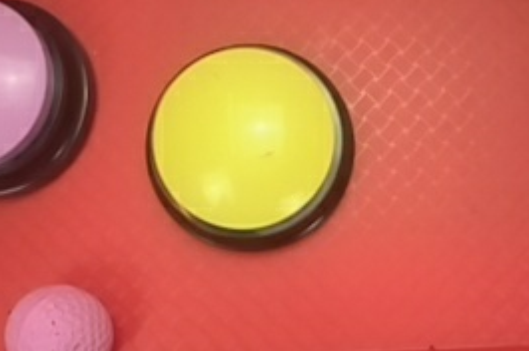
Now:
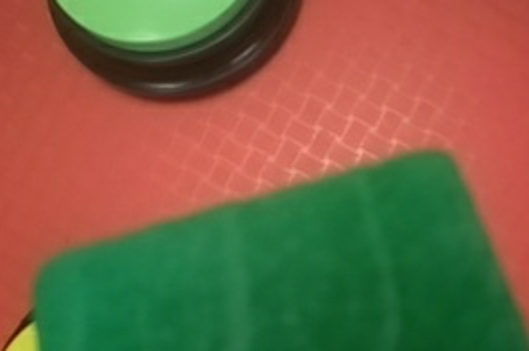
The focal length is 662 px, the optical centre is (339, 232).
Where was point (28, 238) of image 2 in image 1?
[197, 15]
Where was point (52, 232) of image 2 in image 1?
[217, 15]
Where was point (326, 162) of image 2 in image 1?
[435, 16]
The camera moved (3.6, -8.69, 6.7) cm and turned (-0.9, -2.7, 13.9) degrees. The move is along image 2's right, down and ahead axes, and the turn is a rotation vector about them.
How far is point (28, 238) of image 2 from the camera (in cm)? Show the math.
Match in image 1: (197, 15)
Lens distortion: small
Corrected for the turn = (197, 15) rotated by (0.9, 2.7, -13.9) degrees = (180, 42)
Shift in y = 42 - 238 = -196 px
Pixels from centre = 42 - 232 = -190 px
Depth = (focal length * move down - pixels from centre * move ahead) / shift = (662 * (-8.69) - (-190) * 6.7) / (-196) = (-5752.78 - (-1273)) / (-196) = -4479.78 / (-196) = 22.9 cm
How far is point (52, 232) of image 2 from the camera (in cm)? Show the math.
Match in image 1: (217, 15)
Lens distortion: small
Corrected for the turn = (217, 15) rotated by (0.9, 2.7, -13.9) degrees = (199, 37)
Shift in y = 37 - 232 = -195 px
Pixels from centre = 37 - 232 = -195 px
Depth = (focal length * move down - pixels from centre * move ahead) / shift = (662 * (-8.69) - (-195) * 6.7) / (-195) = (-5752.78 - (-1306.5)) / (-195) = -4446.28 / (-195) = 22.8 cm
